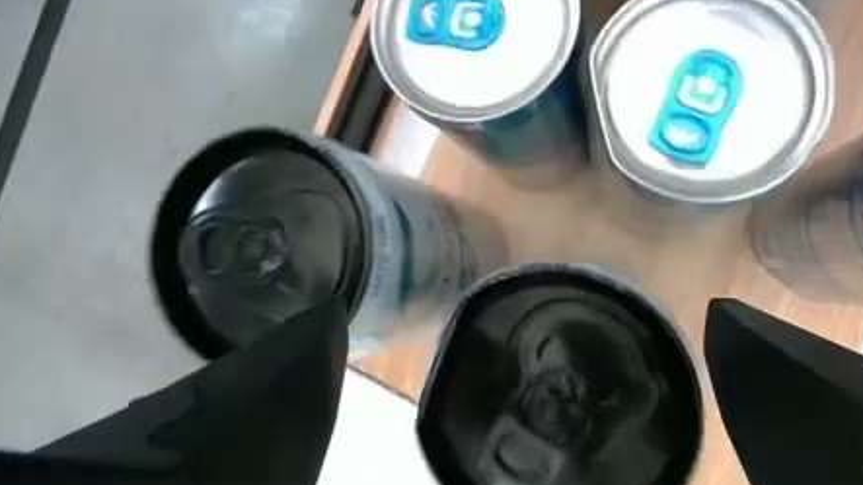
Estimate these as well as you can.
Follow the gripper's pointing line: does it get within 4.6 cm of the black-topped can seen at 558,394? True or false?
true
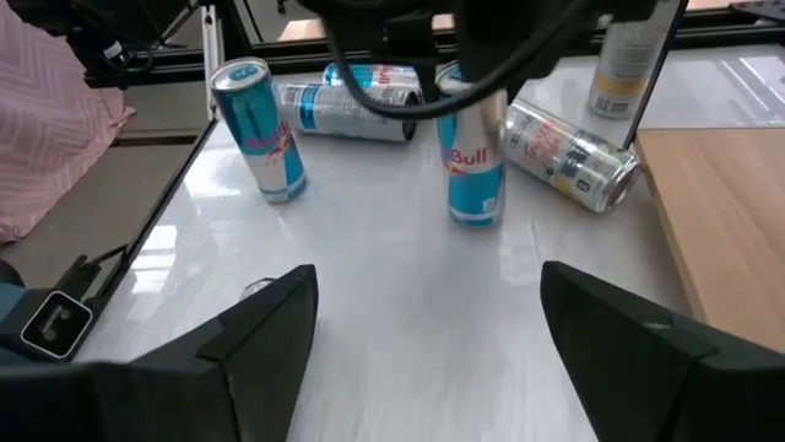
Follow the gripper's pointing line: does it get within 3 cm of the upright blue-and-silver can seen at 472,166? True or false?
false
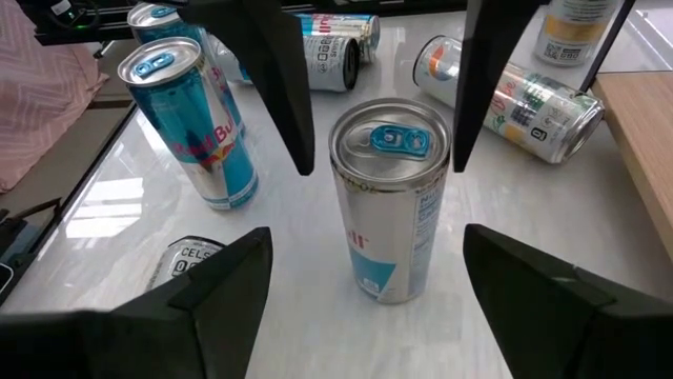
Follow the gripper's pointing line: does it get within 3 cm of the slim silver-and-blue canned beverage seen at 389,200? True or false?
true
